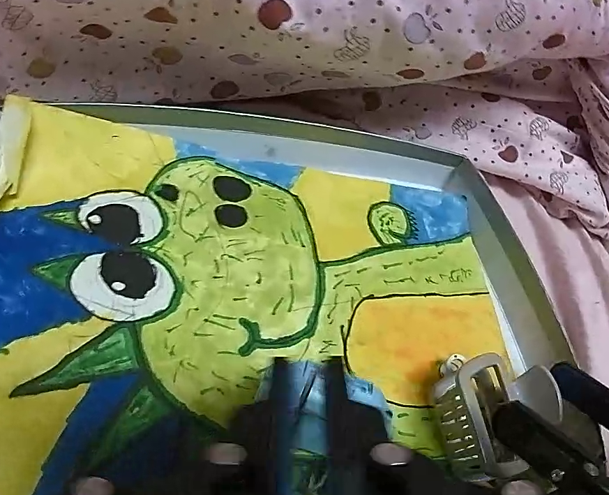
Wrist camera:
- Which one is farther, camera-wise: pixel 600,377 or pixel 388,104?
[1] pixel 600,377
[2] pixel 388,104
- [2] pixel 388,104
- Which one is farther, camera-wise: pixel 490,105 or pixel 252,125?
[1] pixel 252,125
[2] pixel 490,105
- [2] pixel 490,105
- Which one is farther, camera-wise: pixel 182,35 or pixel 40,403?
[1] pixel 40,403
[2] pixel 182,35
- [2] pixel 182,35
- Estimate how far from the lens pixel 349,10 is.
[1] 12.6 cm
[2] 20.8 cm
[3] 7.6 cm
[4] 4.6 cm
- [2] 20.8 cm
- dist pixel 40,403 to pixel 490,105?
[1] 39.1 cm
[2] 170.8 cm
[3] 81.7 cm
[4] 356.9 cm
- [1] 39.1 cm
